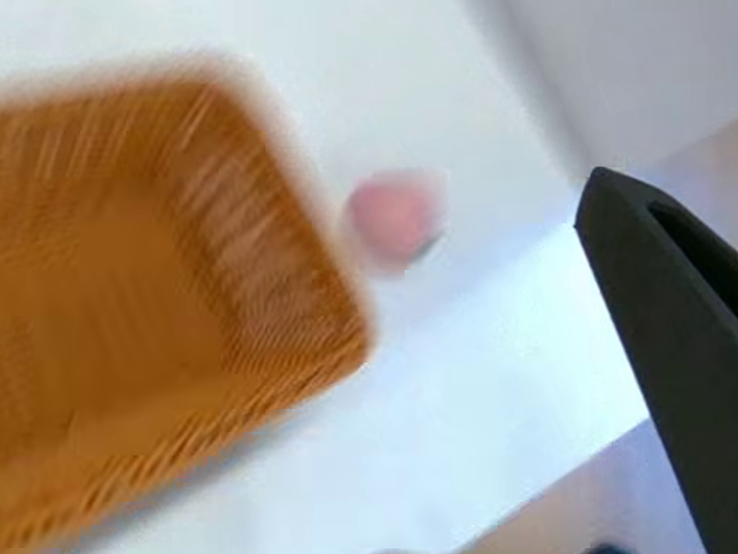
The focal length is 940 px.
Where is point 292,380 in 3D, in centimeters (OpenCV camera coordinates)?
(-4.4, 5.7, 52.3)

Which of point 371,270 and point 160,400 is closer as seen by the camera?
point 160,400

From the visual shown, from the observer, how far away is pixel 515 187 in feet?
3.05

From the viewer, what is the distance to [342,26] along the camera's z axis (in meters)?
0.85

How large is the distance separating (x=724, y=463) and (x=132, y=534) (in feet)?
1.47

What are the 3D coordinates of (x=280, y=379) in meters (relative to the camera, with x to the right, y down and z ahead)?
(-0.051, 0.057, 0.528)

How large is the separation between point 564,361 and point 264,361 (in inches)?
14.16

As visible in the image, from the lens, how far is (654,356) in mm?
116

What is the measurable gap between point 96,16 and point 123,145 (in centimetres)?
16.0

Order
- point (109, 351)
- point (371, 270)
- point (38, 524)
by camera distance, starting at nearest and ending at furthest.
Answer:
point (38, 524)
point (109, 351)
point (371, 270)

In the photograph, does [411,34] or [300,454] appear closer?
[300,454]

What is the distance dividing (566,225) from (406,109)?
210mm

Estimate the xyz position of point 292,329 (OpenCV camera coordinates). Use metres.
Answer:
(-0.049, 0.032, 0.578)

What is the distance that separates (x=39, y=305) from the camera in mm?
507

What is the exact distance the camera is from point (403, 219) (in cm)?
72.5

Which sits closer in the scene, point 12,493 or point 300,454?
point 12,493

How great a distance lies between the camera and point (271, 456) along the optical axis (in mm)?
591

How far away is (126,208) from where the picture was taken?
0.58 m

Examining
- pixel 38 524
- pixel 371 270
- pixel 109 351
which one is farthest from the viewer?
pixel 371 270

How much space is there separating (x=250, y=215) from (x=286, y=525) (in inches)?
7.53

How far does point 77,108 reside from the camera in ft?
1.57

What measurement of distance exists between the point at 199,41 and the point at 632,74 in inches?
18.24

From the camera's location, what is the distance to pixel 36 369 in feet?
1.61
